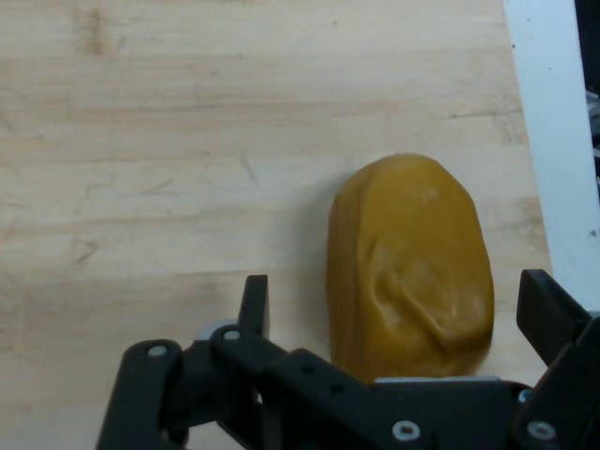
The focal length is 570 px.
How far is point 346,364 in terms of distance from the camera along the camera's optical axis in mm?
184

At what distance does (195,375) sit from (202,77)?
0.492 feet

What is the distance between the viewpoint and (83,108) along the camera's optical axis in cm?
23.5

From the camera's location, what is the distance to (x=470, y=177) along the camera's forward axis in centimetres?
24.0

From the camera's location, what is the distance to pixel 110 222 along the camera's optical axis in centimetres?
22.1

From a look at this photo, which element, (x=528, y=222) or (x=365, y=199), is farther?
(x=528, y=222)

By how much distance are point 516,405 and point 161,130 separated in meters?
0.175

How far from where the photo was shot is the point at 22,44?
0.790ft

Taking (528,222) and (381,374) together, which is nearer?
(381,374)

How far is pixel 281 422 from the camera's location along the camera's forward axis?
114 mm

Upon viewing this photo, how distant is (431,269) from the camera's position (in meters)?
0.178

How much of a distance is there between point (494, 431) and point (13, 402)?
170 millimetres

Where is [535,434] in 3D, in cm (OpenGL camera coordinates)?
(3.8, -3.4, -9.2)

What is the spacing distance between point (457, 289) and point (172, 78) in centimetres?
14.7

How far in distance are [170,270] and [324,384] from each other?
4.86 inches

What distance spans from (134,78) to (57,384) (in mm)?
125

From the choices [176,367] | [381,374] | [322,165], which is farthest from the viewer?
[322,165]

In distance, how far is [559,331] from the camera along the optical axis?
15.4 centimetres

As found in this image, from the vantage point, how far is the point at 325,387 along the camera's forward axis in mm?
107

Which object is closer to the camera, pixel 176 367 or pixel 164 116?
pixel 176 367

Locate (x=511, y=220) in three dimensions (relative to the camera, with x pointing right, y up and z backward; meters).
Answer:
(0.087, 0.001, -0.236)

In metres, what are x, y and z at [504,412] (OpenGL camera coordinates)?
(0.038, -0.035, -0.107)

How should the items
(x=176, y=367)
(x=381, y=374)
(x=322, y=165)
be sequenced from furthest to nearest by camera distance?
(x=322, y=165), (x=381, y=374), (x=176, y=367)
